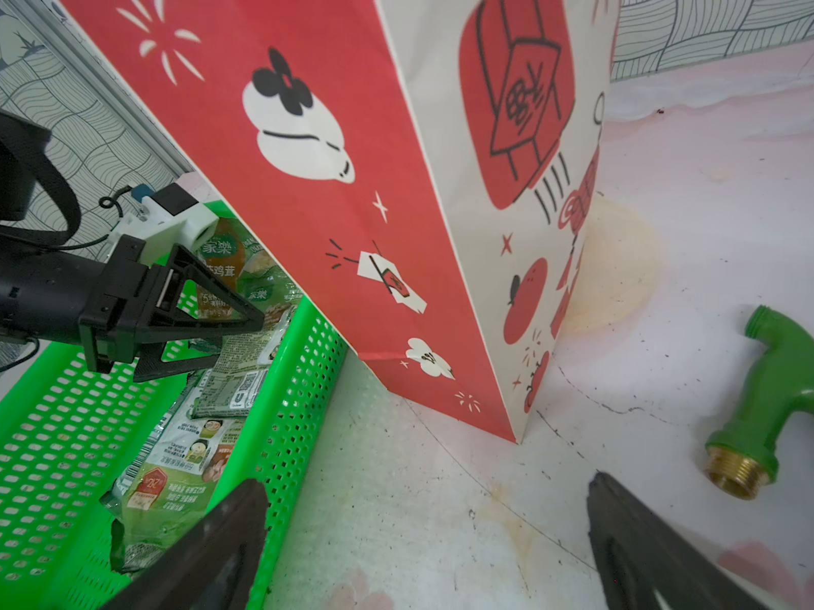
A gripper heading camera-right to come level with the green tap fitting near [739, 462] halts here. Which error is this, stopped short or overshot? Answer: stopped short
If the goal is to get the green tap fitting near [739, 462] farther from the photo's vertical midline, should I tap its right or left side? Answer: left
